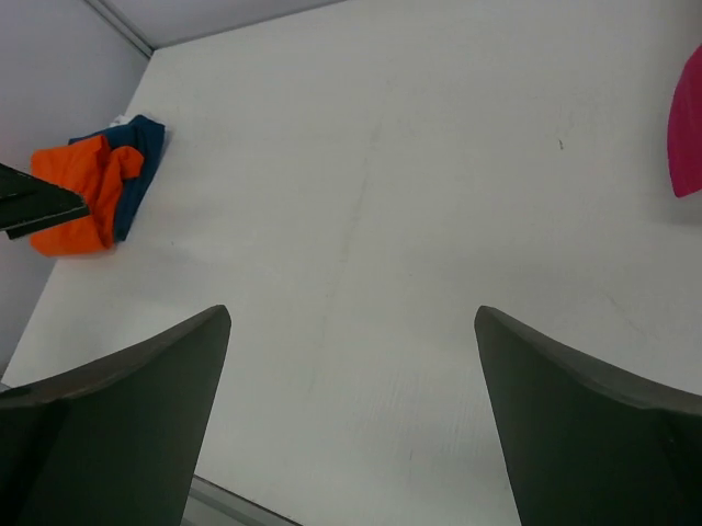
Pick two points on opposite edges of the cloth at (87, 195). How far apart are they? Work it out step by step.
Real size ~ 18.7 cm
Edges: (87, 139), (87, 252)
Apparent size = 252 - 139 = 113 px
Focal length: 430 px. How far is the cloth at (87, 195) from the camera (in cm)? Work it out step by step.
Depth = focal length * real size / apparent size = 430 * 18.7 / 113 = 71.2 cm
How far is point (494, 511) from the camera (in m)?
0.342
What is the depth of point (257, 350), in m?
0.501
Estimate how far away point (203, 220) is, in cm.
62.8
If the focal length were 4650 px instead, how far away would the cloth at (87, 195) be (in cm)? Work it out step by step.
Depth = focal length * real size / apparent size = 4650 * 18.7 / 113 = 769.5 cm
